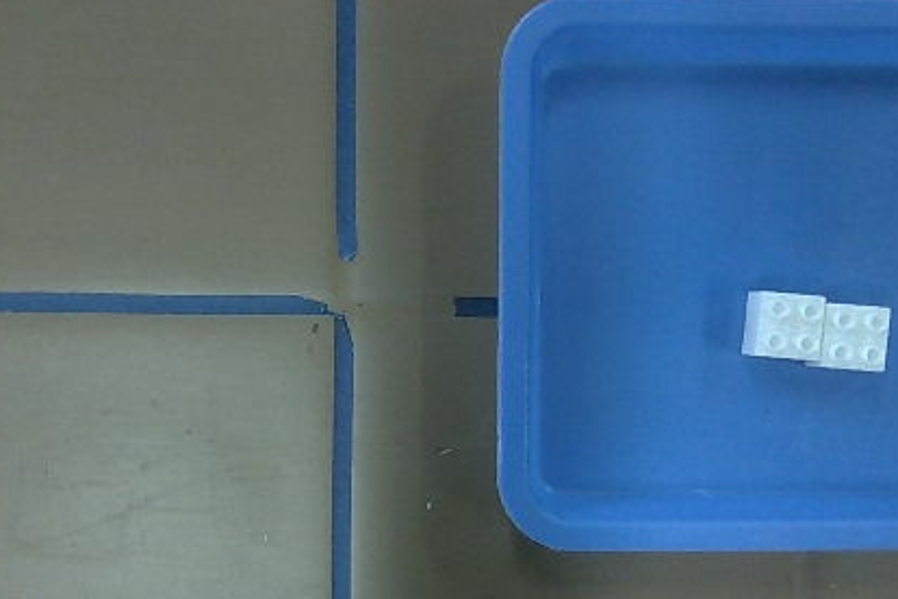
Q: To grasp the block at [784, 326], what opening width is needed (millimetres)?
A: 37 mm
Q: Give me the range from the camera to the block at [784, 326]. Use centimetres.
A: 49 cm
